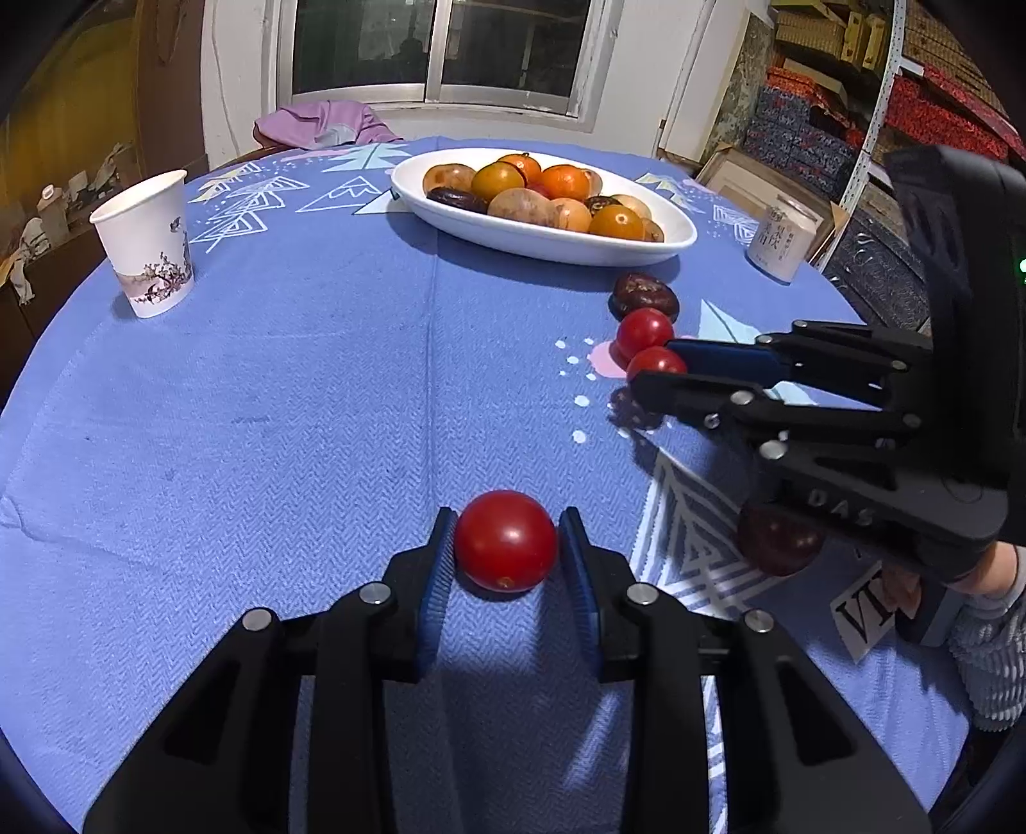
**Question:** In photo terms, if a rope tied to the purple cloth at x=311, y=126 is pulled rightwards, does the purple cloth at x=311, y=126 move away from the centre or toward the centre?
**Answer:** Toward the centre.

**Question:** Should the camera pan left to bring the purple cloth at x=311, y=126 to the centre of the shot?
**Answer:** Yes.

